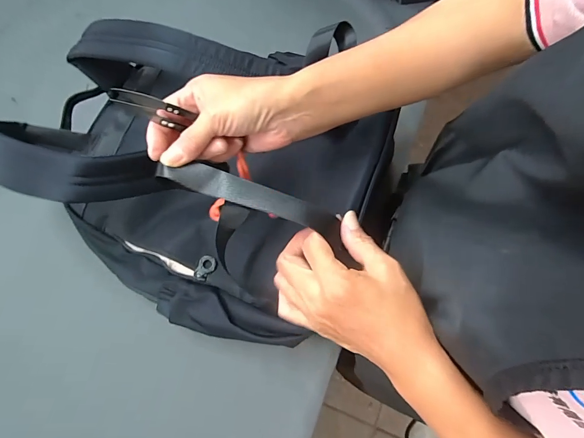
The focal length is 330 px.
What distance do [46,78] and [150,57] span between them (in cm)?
36.8

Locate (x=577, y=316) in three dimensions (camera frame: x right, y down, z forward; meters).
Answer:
(0.111, 0.038, 0.133)

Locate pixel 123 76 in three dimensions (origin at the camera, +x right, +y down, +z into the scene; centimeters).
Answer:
(-20.8, -17.5, 39.6)

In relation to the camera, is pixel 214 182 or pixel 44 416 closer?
pixel 214 182

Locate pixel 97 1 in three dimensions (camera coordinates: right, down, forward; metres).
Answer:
(-0.352, -0.394, 0.578)

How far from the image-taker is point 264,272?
0.333 meters

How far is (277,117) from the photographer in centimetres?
24.4

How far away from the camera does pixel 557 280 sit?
146 mm

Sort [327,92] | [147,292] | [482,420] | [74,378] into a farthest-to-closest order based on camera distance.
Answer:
[74,378] > [147,292] > [327,92] > [482,420]

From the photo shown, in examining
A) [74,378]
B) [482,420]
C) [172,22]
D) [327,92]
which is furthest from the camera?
[172,22]

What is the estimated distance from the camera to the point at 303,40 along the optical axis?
68.1cm

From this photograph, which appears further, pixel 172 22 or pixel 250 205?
pixel 172 22

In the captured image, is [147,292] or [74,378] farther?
[74,378]

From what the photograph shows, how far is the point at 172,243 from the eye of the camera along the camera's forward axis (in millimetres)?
355

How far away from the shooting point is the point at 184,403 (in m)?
0.422

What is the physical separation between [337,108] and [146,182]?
181 mm

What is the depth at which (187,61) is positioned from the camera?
0.323 metres

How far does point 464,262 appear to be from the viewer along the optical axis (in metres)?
0.194

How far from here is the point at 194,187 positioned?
0.245m

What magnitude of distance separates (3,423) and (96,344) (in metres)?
0.114

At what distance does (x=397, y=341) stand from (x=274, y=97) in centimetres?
18.6

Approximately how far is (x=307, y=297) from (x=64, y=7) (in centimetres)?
69.2

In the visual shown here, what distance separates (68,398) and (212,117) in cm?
39.9
